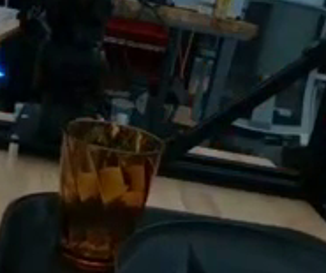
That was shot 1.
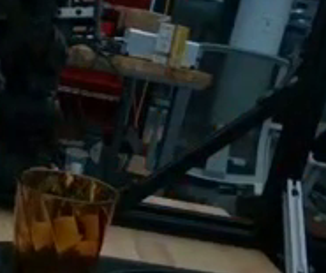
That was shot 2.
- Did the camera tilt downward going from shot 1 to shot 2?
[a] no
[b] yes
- [a] no
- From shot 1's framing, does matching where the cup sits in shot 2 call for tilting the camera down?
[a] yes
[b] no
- [b] no
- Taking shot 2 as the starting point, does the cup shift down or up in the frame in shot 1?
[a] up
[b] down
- [a] up
